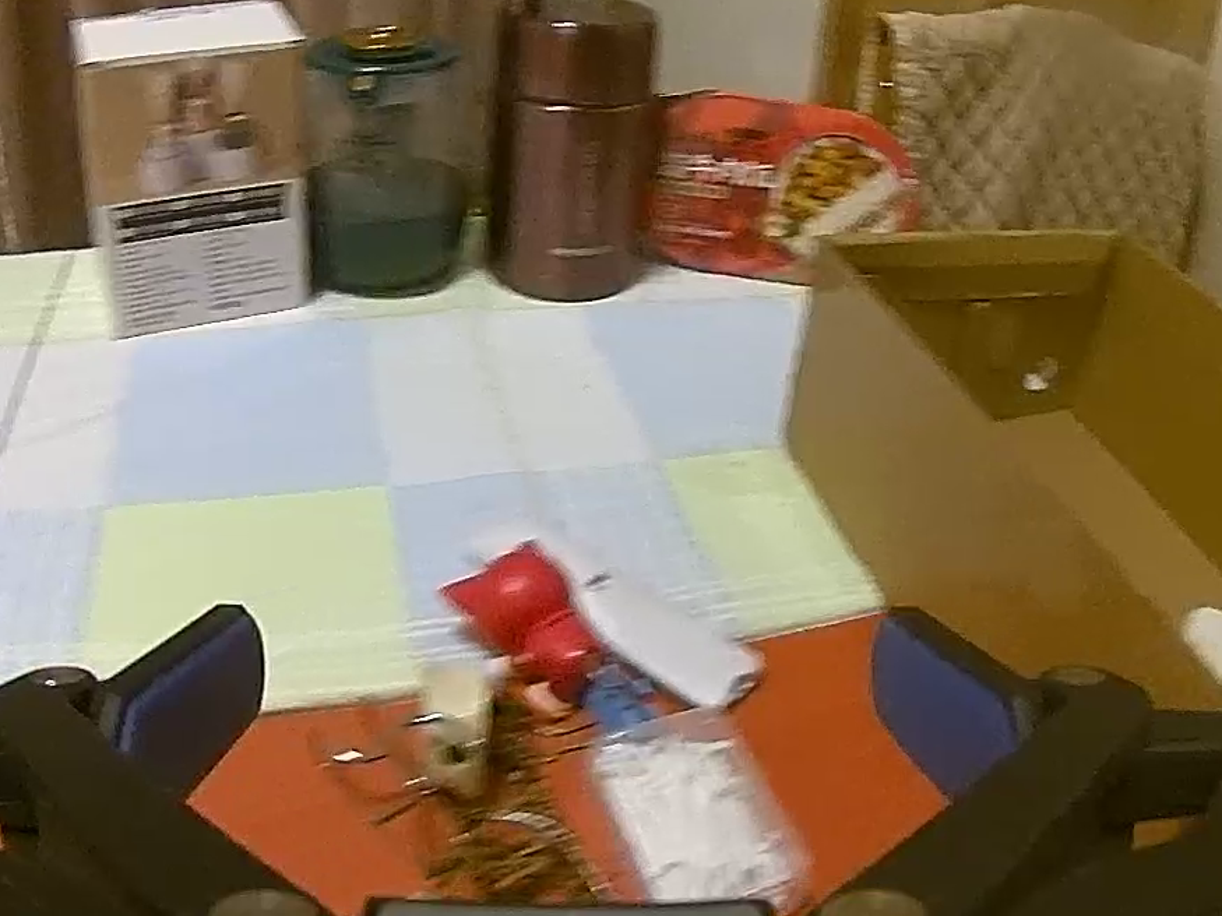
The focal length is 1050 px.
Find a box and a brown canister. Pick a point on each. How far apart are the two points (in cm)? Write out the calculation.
Box: at (1088, 458), depth: about 58.4 cm
Brown canister: at (574, 147), depth: about 66.3 cm
Offset in the image plane: about 37.0 cm
Depth offset = 66.3 - 58.4 = 7.9 cm
Straight-line distance = sqrt(offset in the image plane^2 + depth offset^2) = sqrt(37.0^2 + 7.9^2) = 37.8 cm
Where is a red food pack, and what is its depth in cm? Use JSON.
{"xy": [788, 172], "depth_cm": 73.1}
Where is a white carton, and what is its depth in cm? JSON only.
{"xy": [194, 165], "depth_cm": 59.0}
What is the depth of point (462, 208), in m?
0.709
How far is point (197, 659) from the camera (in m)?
0.120
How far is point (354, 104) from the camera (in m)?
0.624
